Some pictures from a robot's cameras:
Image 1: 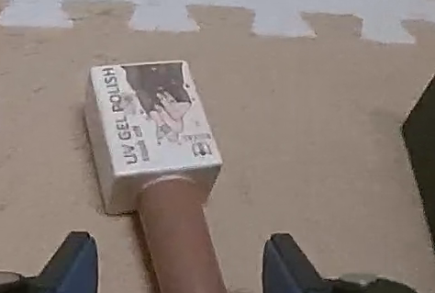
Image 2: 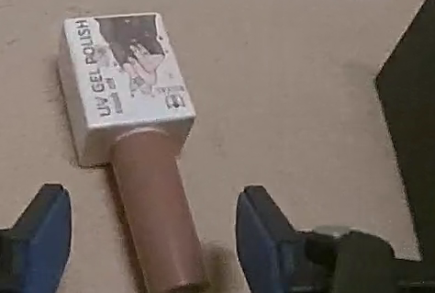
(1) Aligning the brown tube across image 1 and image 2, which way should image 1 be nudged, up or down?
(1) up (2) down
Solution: 1
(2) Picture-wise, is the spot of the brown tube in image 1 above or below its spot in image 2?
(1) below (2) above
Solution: 1
